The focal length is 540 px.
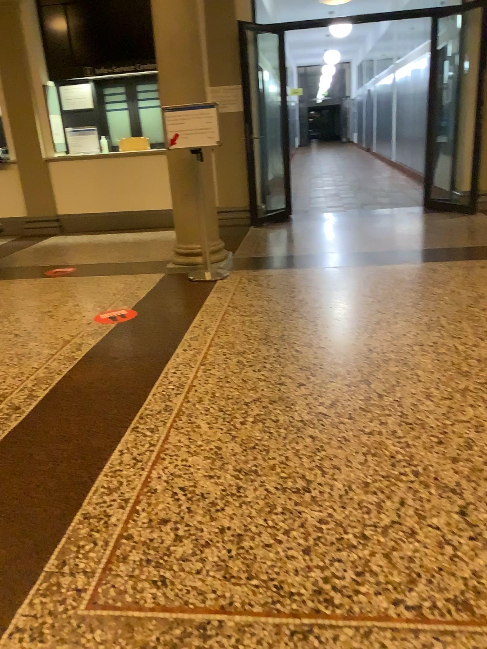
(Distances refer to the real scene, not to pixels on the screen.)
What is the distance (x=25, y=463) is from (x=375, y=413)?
1418 mm

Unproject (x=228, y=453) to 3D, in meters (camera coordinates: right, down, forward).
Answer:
(-0.05, 0.52, 2.05)

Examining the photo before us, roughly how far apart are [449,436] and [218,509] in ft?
3.06

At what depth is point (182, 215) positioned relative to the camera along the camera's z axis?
4.65 meters

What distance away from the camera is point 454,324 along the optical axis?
122 inches

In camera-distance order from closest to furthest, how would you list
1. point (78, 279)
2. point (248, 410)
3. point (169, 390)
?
point (248, 410) < point (169, 390) < point (78, 279)

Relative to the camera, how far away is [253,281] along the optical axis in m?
4.25

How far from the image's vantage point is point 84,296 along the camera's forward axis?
4227 mm

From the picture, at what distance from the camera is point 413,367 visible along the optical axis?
2.63 metres

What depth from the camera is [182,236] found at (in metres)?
4.77

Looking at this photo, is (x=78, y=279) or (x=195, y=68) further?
(x=78, y=279)

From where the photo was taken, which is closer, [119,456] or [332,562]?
[332,562]

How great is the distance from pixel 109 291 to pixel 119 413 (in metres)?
2.07

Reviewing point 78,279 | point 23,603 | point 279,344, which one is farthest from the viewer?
point 78,279

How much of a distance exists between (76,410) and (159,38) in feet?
10.4

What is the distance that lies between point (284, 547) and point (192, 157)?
3501mm

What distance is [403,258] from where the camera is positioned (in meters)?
4.55

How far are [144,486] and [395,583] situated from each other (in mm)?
888

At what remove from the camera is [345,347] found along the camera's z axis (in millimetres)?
2934

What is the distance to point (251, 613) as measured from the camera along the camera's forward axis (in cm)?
136

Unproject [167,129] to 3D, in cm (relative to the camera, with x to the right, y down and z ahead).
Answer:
(-59, -149, 425)

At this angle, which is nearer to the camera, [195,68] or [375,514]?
[375,514]

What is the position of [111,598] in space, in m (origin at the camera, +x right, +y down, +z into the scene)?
(-0.35, 0.75, 1.44)
